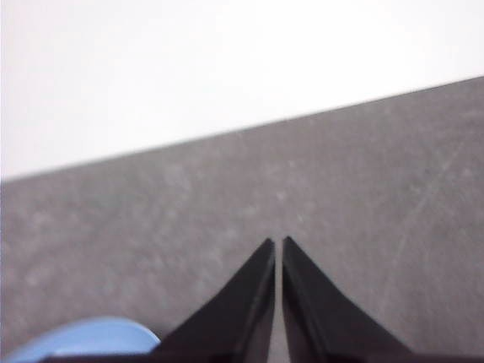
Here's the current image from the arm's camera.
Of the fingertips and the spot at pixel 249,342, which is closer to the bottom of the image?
The spot at pixel 249,342
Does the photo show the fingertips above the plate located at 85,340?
Yes
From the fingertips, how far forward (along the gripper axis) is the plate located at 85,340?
15.6cm
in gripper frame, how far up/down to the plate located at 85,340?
Down by 20.3cm
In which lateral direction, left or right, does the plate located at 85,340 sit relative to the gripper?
Left
